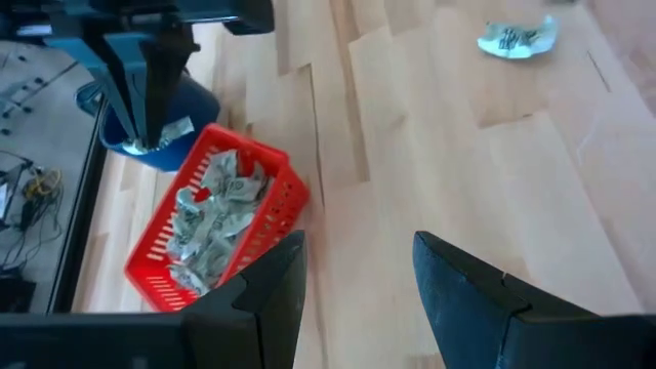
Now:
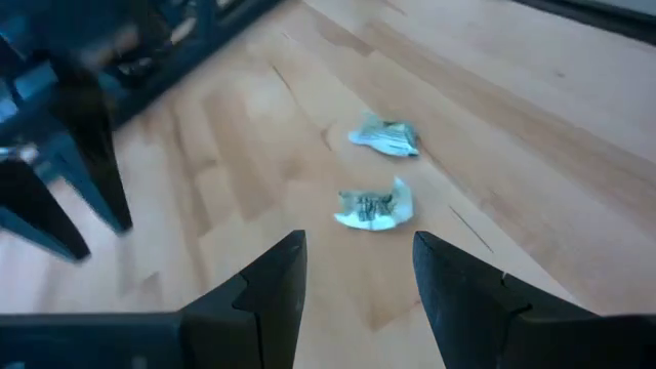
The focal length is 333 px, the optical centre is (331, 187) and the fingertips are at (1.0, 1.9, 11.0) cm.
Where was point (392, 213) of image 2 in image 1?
[531, 45]
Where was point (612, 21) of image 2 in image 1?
out of view
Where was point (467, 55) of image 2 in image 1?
out of view
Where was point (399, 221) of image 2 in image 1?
[535, 52]
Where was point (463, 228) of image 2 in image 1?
[591, 69]
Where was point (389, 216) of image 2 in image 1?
[528, 47]
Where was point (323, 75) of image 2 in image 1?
out of view
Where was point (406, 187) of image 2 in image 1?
[554, 24]
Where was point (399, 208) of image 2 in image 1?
[540, 41]
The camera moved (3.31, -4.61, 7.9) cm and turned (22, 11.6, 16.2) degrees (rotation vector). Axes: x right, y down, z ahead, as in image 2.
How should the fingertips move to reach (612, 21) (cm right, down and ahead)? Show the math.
Match in image 1: out of view, so can't triangulate
Depth ≈ 21.0 cm
Right of the camera ≈ 18.0 cm
Down from the camera ≈ -10.6 cm
Offset = (right, down, depth) - fingertips = (18.0, -10.6, 21.0) - (1.0, 1.9, 11.0) = (17.0, -12.5, 10.0) cm
Would closing now pinch that exact spot? no
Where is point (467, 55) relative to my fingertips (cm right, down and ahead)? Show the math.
Match in image 1: out of view, so can't triangulate
Depth ≈ 25.0 cm
Right of the camera ≈ 10.4 cm
Down from the camera ≈ -10.0 cm
Offset = (right, down, depth) - fingertips = (10.4, -10.0, 25.0) - (1.0, 1.9, 11.0) = (9.4, -11.9, 14.0) cm
Would closing now pinch that exact spot? no
